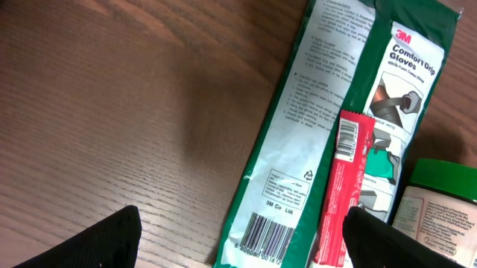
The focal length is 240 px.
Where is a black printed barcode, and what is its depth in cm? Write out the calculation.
Pixel: (267, 237)
Endpoints: (246, 229), (287, 246)
Size in pixels = √((287 − 246)² + (246 − 229)²) = 44 px
Physical size ≈ 3.5 cm
Depth = focal length × physical size / size in pixels = 240 × 3.5 / 44 = 19.1 cm
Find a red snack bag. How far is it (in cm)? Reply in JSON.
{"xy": [356, 123], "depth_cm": 19.6}
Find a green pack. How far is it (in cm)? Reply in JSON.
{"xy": [370, 52], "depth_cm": 20.0}
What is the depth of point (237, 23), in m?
0.199
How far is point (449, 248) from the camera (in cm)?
16.5
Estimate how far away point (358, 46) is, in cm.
19.9
